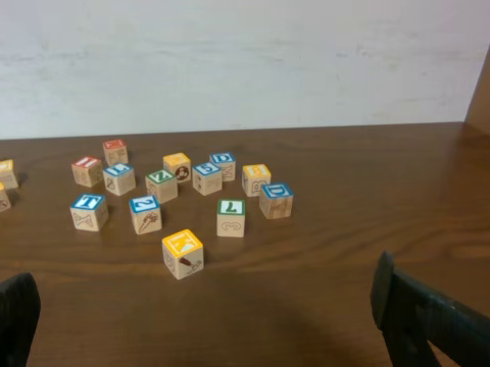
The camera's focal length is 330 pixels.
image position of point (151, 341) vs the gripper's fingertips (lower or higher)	lower
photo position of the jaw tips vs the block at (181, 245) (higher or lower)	lower
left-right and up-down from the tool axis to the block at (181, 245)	left 21 mm; down 110 mm
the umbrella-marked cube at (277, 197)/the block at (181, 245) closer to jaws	the block
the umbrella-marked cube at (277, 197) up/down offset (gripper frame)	down 101 mm
